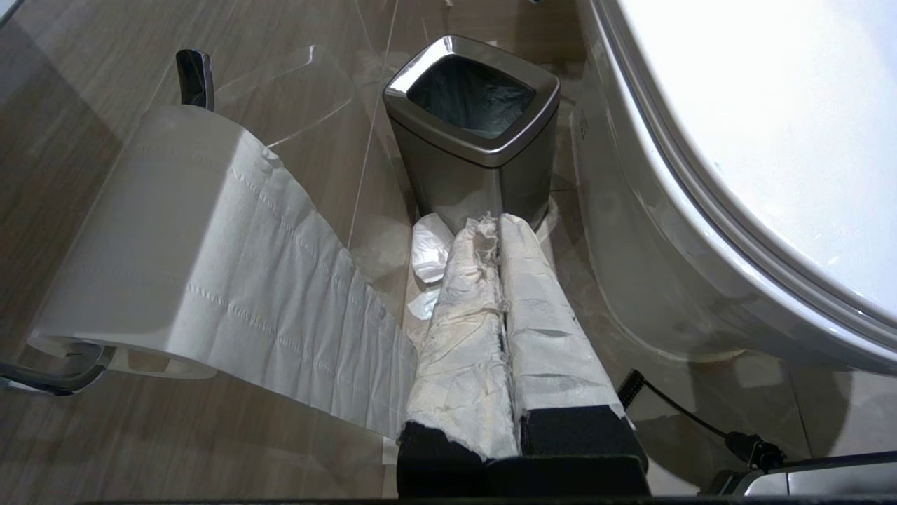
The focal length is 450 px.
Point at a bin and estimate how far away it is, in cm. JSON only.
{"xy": [471, 99], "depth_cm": 73.4}
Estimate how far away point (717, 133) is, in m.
0.355
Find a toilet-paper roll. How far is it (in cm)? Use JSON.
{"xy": [210, 281], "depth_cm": 17.3}
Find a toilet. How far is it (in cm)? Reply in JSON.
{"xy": [733, 120], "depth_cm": 35.9}
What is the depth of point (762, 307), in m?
0.339
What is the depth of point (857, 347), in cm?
31.1
